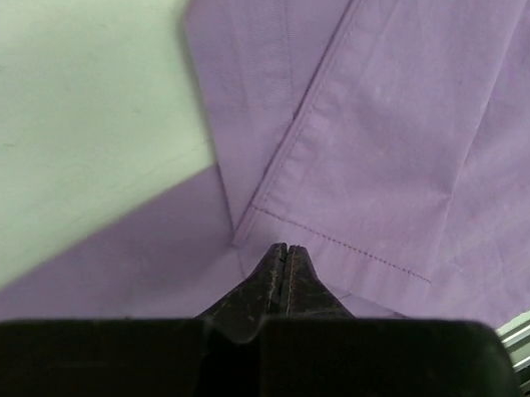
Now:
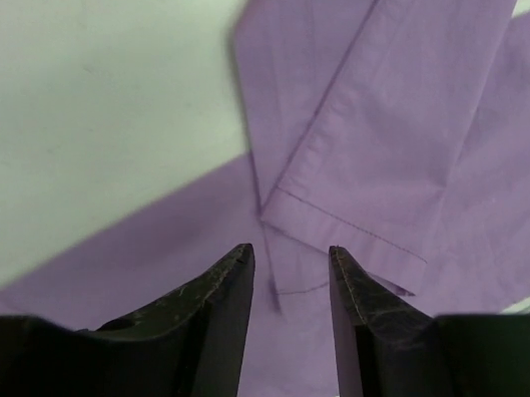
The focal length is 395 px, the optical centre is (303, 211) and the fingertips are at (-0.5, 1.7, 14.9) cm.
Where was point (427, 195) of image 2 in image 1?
[429, 205]
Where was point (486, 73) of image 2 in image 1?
[500, 60]
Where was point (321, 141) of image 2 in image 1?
[302, 148]
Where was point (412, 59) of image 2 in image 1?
[411, 45]
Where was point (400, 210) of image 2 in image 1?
[399, 224]
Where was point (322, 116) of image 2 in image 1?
[302, 119]
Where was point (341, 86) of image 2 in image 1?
[325, 81]
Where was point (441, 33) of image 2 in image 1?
[447, 12]
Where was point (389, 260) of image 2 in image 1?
[387, 283]
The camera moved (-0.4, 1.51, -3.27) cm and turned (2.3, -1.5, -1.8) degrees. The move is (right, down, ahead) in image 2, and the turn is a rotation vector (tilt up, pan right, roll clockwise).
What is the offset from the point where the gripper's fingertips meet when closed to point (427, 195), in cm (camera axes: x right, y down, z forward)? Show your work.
Same point in image 1: (429, 205)
Lens distortion: small
Corrected for the turn = (429, 205) rotated by (-2.3, 1.5, 1.8) degrees = (440, 225)
Shift in y = 225 - 195 = 30 px
Pixels from centre = 225 - 211 = 14 px
Depth = (focal length * move down - pixels from centre * move ahead) / shift = (395 * 1.51 - 14 * (-3.27)) / 30 = (596.45 - (-45.78)) / 30 = 642.23 / 30 = 21.4 cm
Right of the camera = (x - centre x) * depth / focal length = (427 - 303) * 21.4 / 395 = 6.7 cm
Down from the camera = (y - centre y) * depth / focal length = (195 - 211) * 21.4 / 395 = -0.9 cm
Offset = (right, down, depth) - fingertips = (6.7, -0.9, 21.4) - (-0.5, 1.7, 14.9) = (7.2, -2.6, 6.5) cm
Between the fingers? no
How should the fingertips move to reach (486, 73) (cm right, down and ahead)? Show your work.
Same point in image 1: (500, 60)
Lens distortion: small
Corrected for the turn = (500, 60) rotated by (-2.3, 1.5, 1.8) degrees = (515, 82)
Shift in x = 515 - 486 = 29 px
Pixels from centre = 515 - 303 = 212 px
Depth = (focal length * move right - pixels from centre * move ahead) / shift = (395 * (-0.4) - 212 * (-3.27)) / 29 = (-158 - (-693.24)) / 29 = 535.24 / 29 = 18.5 cm
Right of the camera = (x - centre x) * depth / focal length = (486 - 303) * 18.5 / 395 = 8.6 cm
Down from the camera = (y - centre y) * depth / focal length = (73 - 211) * 18.5 / 395 = -6.5 cm
Offset = (right, down, depth) - fingertips = (8.6, -6.5, 18.5) - (-0.5, 1.7, 14.9) = (9.1, -8.2, 3.6) cm
Between the fingers? no
